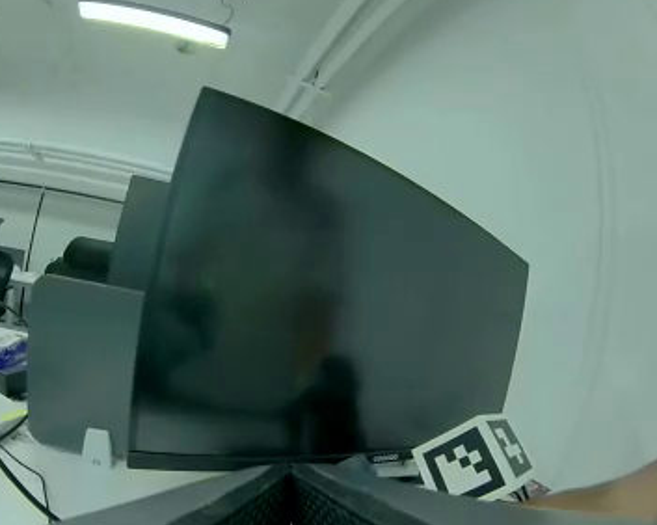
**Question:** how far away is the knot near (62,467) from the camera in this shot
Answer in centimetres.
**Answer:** I don't see any knot in this image.

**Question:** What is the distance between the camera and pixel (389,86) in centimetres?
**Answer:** 193.5 centimeters.

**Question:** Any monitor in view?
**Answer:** Yes.

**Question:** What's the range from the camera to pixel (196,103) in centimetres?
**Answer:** 24.4 centimeters.

